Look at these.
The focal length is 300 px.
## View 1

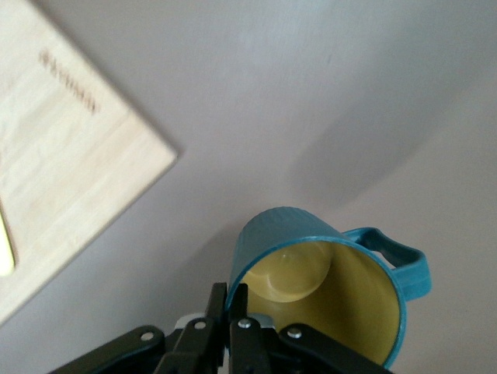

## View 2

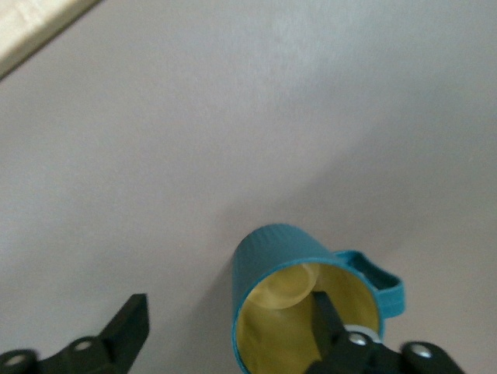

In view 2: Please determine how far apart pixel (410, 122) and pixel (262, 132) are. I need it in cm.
12.5 cm

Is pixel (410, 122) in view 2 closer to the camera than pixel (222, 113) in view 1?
Yes

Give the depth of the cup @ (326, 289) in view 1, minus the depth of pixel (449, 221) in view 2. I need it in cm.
-4.8 cm

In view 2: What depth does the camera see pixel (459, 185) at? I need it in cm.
25.8 cm

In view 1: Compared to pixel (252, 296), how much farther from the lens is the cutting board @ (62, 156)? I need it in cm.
8.0 cm

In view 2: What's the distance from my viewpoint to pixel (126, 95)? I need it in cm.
22.8 cm

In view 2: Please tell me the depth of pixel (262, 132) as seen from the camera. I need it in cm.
24.0 cm

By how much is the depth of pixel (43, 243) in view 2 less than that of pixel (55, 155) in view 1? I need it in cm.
6.4 cm

